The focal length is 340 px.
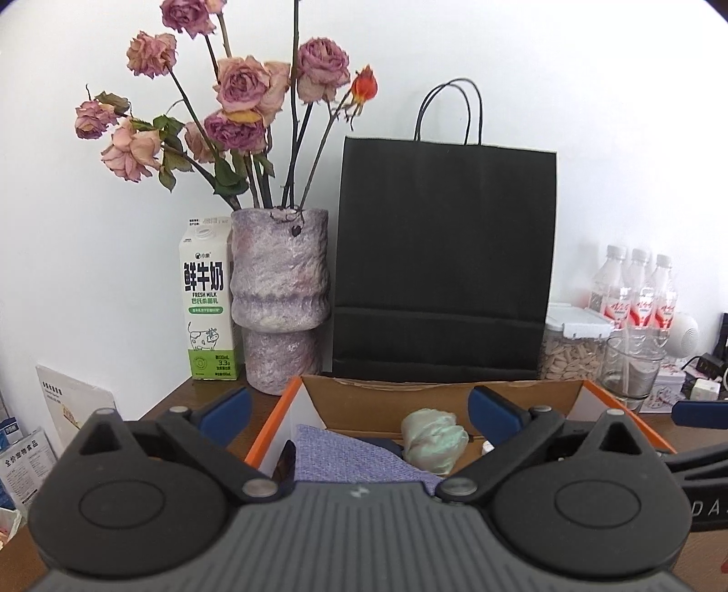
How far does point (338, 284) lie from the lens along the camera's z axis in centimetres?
38.9

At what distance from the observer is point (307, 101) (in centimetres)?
29.3

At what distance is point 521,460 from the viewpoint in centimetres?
6.7

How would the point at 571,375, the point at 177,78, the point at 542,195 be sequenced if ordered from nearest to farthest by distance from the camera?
the point at 542,195 < the point at 571,375 < the point at 177,78

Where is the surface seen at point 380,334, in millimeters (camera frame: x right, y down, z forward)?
(23, 34, 396)

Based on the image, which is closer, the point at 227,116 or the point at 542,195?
the point at 227,116

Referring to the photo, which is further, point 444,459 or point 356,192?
point 356,192

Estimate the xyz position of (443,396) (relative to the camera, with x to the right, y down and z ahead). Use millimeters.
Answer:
(86, 94, 335)

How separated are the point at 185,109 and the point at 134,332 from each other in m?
0.441

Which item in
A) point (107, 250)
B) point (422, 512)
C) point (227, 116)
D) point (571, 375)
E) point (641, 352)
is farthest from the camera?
point (107, 250)

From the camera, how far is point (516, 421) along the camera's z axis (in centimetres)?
9.7

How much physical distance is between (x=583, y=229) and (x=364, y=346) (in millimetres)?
381

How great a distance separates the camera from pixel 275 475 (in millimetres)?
221

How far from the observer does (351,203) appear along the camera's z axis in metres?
0.369

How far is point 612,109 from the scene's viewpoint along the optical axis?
1.233 feet

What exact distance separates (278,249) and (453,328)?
220mm

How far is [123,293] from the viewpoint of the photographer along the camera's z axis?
1.848ft

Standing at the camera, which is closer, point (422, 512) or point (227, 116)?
point (422, 512)

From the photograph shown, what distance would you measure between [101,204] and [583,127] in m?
0.899

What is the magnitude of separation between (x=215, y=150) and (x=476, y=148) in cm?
31.0

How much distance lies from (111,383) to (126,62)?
0.727m

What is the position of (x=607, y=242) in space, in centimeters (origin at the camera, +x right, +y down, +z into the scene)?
(39.5, -9.9, 43.4)

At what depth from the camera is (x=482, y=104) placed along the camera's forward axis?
41.4cm
